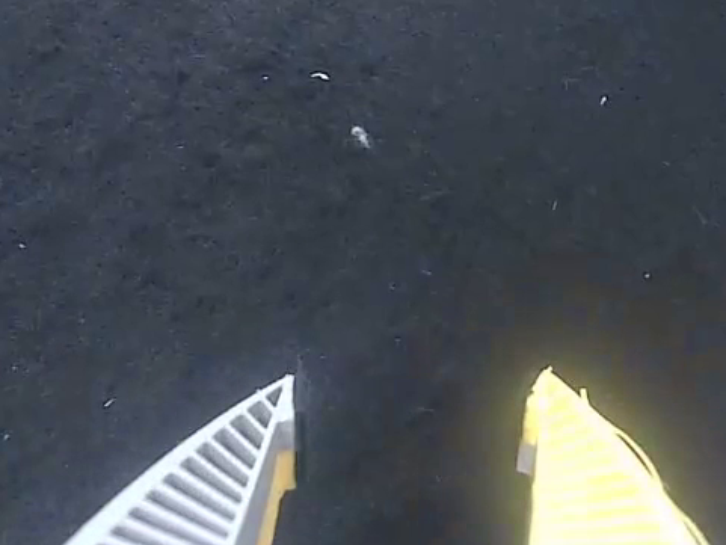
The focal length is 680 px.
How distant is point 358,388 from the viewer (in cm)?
21.5

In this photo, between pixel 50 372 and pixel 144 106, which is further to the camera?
pixel 144 106

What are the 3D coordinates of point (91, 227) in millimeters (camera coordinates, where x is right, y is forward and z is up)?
(-86, 221, 14)

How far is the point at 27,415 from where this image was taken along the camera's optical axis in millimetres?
195

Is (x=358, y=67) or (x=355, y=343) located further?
(x=358, y=67)

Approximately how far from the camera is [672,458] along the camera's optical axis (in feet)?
0.75

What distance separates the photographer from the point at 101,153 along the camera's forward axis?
0.760 ft

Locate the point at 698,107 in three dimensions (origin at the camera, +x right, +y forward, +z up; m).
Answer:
(0.146, 0.301, 0.072)

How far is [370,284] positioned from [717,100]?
18.9cm

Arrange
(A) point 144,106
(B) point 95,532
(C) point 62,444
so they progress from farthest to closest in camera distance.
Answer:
(A) point 144,106 → (C) point 62,444 → (B) point 95,532

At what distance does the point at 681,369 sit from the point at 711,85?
14.1 centimetres

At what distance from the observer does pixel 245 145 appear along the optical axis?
24.4 centimetres

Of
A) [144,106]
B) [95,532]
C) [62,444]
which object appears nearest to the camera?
[95,532]

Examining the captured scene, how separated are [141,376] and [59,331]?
0.03 metres

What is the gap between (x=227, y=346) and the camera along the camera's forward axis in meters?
0.21

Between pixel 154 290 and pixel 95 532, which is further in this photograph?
pixel 154 290

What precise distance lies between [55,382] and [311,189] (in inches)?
4.05

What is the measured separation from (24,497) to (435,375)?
0.12 metres

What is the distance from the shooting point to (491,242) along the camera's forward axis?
0.25m

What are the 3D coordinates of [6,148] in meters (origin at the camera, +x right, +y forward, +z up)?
(-0.114, 0.226, 0.040)

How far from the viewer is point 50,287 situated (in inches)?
8.31

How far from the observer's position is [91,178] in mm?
228

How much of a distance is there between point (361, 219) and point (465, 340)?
0.183 ft
